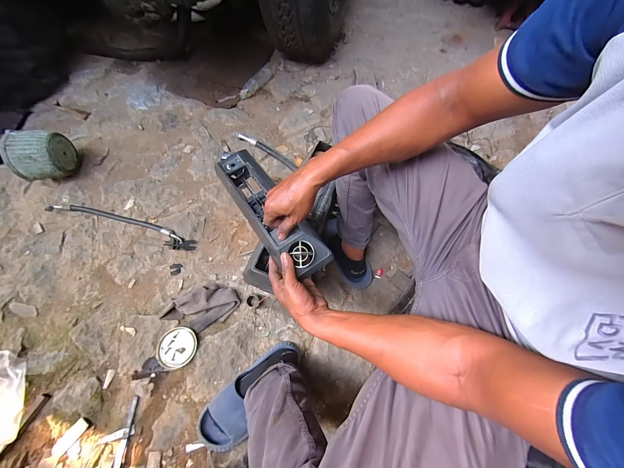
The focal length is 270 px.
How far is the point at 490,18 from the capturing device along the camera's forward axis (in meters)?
1.513

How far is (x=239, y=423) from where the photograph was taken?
0.623 meters

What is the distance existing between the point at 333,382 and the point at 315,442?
1.117ft

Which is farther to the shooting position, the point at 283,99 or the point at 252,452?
the point at 283,99

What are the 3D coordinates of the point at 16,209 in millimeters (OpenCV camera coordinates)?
(-1035, -85, 928)

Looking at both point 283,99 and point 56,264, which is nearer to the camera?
point 56,264

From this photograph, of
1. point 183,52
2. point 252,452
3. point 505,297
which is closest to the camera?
point 505,297

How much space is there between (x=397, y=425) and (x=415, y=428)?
0.021 metres

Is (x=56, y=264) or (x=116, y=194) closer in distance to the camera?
(x=56, y=264)

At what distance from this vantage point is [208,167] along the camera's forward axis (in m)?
1.028

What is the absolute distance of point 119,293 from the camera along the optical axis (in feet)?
2.667

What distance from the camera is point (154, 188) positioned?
99.0cm

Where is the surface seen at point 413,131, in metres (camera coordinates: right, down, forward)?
(0.151, -0.153, 0.395)

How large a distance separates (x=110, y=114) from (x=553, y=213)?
1.512 m

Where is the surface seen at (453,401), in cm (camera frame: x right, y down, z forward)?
(15.9, 18.7, 29.7)

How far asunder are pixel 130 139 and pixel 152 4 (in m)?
1.074

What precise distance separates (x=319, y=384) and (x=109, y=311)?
64.4 centimetres

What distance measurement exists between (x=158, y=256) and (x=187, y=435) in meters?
0.515

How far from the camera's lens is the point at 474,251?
0.369 m

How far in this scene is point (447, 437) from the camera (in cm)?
29.4

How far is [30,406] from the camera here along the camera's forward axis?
66.6cm

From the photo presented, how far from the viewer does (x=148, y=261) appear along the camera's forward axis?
0.863m

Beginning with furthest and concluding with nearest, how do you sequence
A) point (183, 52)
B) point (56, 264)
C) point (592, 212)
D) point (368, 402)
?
point (183, 52)
point (56, 264)
point (368, 402)
point (592, 212)
